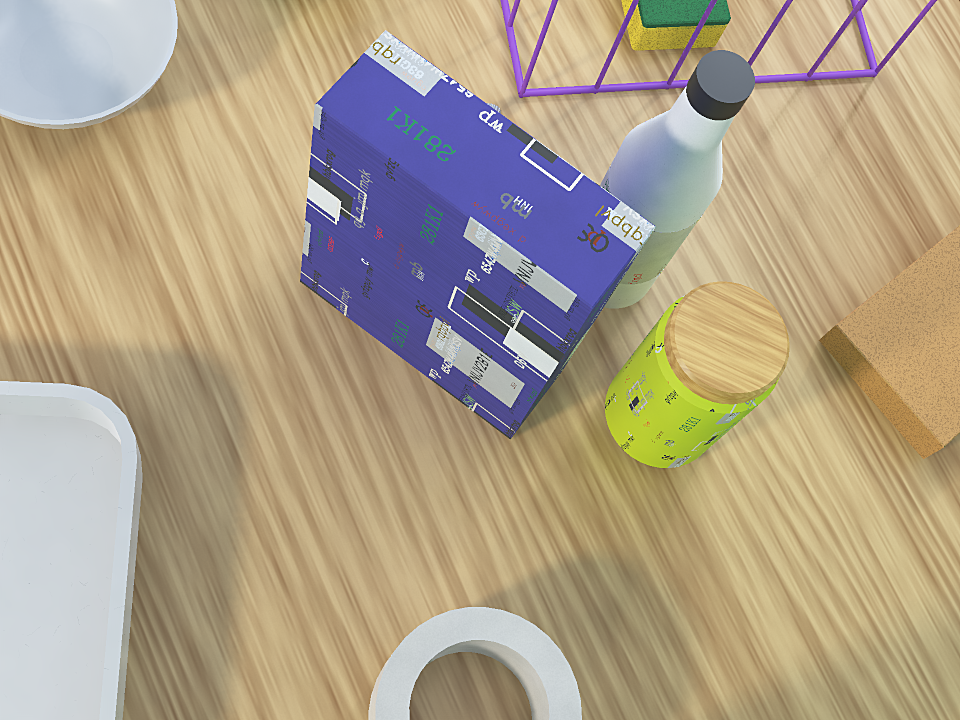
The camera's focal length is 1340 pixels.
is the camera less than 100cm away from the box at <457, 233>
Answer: yes
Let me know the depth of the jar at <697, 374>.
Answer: approximately 70.3cm
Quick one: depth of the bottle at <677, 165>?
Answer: approximately 70.7cm
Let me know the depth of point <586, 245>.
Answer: approximately 63.0cm
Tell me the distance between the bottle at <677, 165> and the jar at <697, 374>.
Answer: approximately 11.1cm
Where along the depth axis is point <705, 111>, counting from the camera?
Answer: approximately 66.3cm
